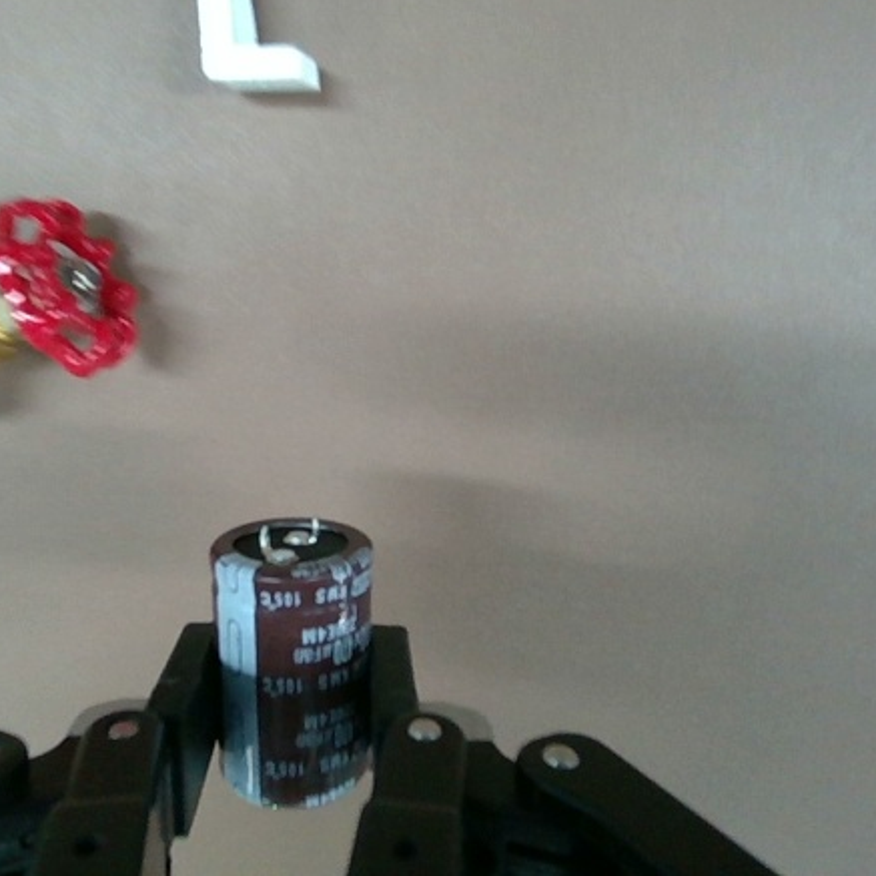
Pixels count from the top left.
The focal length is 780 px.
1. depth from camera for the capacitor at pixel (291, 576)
Maybe 131 mm.
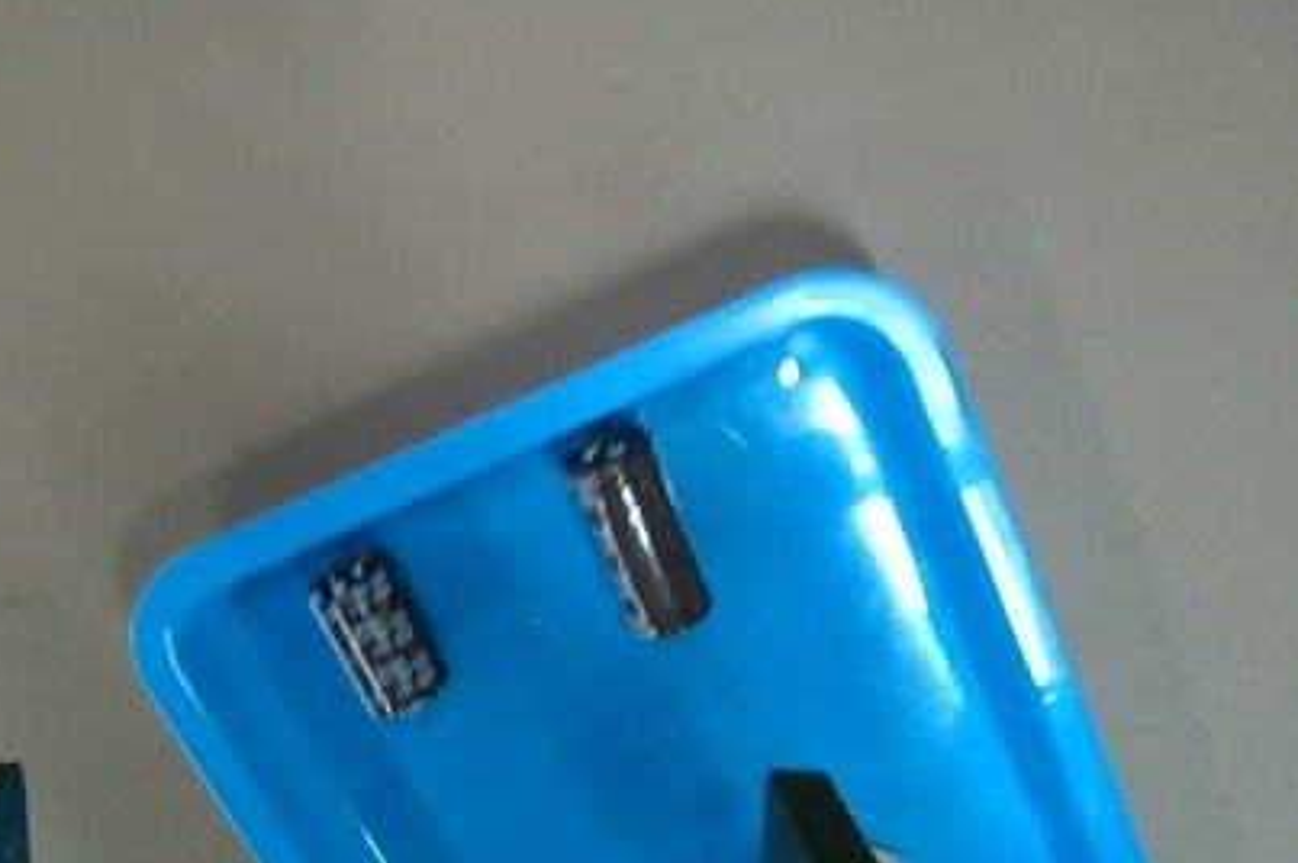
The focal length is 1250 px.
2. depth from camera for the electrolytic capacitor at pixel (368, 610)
Maybe 384 mm.
